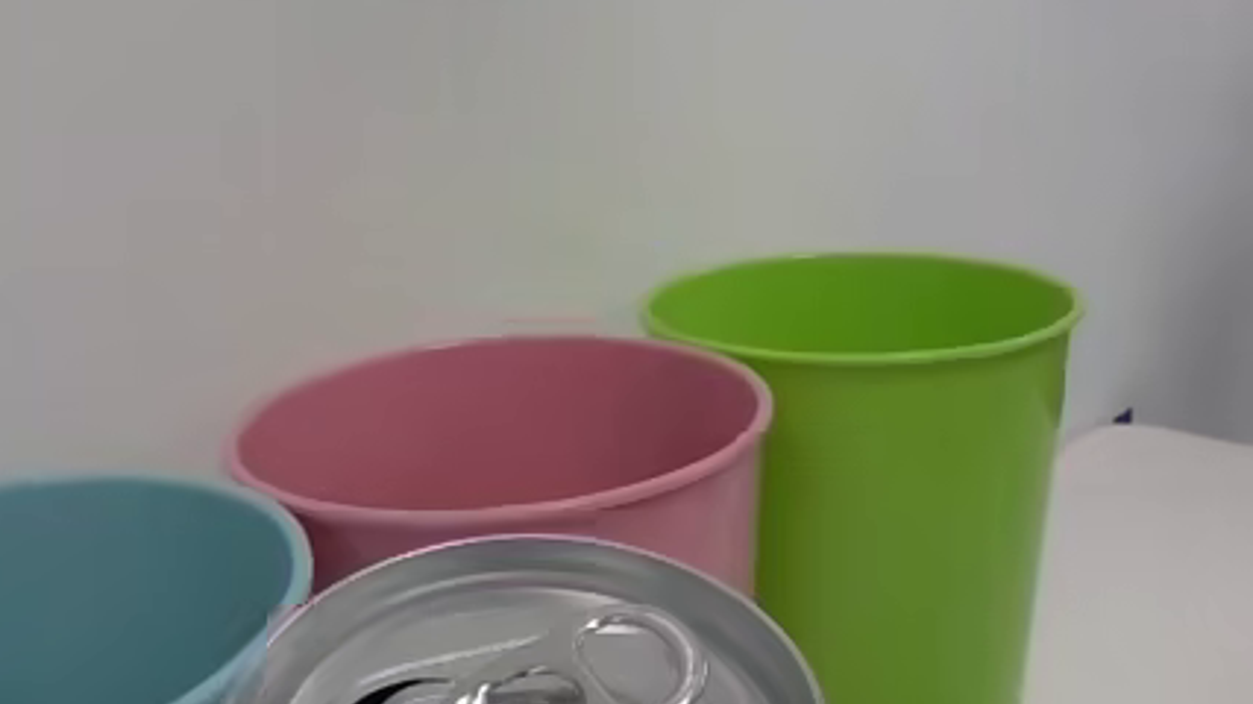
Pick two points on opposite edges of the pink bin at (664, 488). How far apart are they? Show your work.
Actual span ≈ 15.3 cm
Edges: (230, 457), (755, 464)
Span in the image = sqrt((755 - 230)^2 + (464 - 457)^2) = 525 px
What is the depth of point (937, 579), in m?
0.410
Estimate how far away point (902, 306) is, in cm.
50.9
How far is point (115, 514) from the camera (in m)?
0.326
